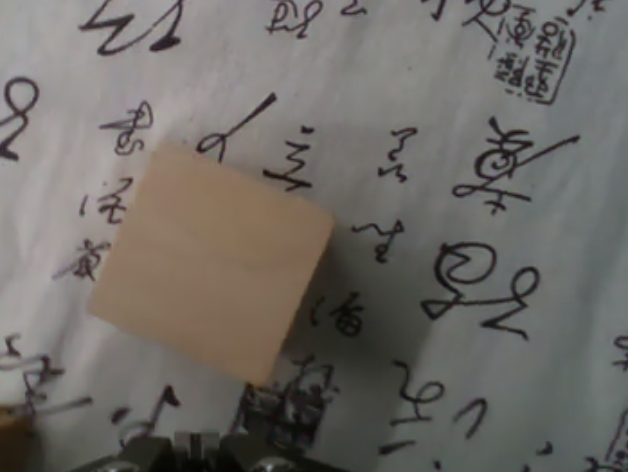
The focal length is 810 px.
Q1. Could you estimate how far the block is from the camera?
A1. 0.250m.

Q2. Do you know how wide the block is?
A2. 0.061m.

